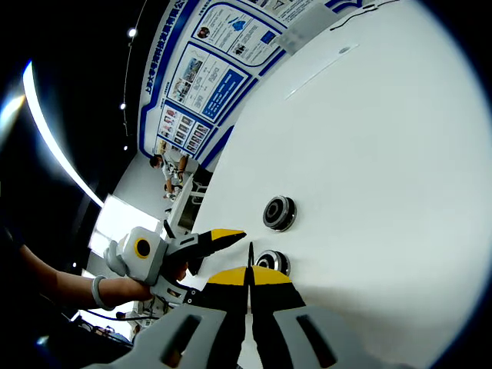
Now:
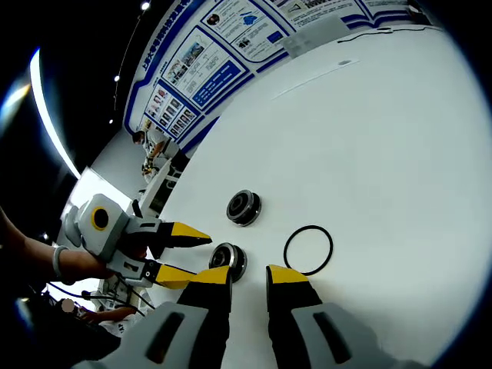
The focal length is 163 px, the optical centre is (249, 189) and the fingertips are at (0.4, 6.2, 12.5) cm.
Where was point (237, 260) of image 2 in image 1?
[281, 266]
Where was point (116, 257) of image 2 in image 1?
[160, 283]
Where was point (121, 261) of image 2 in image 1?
[164, 287]
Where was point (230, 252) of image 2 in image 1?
[273, 259]
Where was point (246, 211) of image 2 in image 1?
[283, 217]
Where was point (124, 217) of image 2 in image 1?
[163, 244]
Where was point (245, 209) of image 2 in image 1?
[282, 215]
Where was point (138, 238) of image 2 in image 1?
[179, 256]
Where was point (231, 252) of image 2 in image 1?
[274, 259]
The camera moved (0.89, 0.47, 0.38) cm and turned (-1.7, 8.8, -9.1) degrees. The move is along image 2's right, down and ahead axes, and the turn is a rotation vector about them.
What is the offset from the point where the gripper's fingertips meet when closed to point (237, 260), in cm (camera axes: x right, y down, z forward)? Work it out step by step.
Same point in image 1: (281, 266)
Lens distortion: small
Corrected for the turn = (281, 266) rotated by (1.7, -8.8, 9.1) degrees = (244, 261)
Parallax in x = 244 - 237 = 7 px, too small to triangulate
Estimated depth ≈ 14.8 cm
Right of the camera ≈ -1.1 cm
Down from the camera ≈ 6.9 cm
From the fingertips = (right, down, depth) - fingertips = (-1.1, 6.9, 14.8) - (0.4, 6.2, 12.5) = (-1.5, 0.7, 2.3) cm
Between the fingers? no
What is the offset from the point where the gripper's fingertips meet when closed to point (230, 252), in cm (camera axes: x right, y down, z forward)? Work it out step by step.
Same point in image 1: (273, 259)
Lens distortion: small
Corrected for the turn = (273, 259) rotated by (1.7, -8.8, 9.1) degrees = (237, 254)
Parallax in x = 237 - 230 = 7 px, too small to triangulate
Estimated depth ≈ 15.4 cm
Right of the camera ≈ -1.9 cm
Down from the camera ≈ 6.3 cm
From the fingertips = (right, down, depth) - fingertips = (-1.9, 6.3, 15.4) - (0.4, 6.2, 12.5) = (-2.3, 0.1, 2.9) cm
Between the fingers? no
